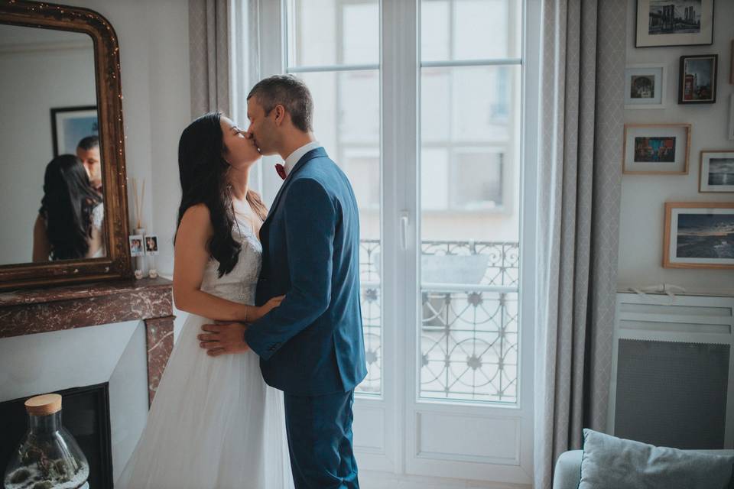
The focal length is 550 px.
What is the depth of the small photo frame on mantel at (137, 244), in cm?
257.6
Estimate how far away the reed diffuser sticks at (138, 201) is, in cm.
260.2
